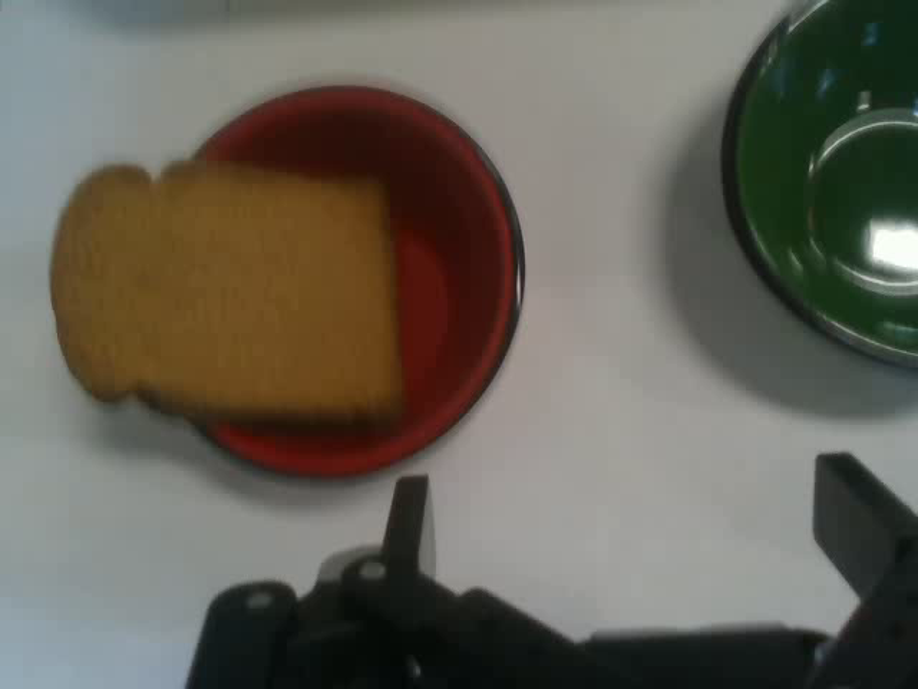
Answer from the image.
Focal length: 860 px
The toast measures 5 inches across.
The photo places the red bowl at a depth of 15 inches.
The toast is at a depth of 14 inches.
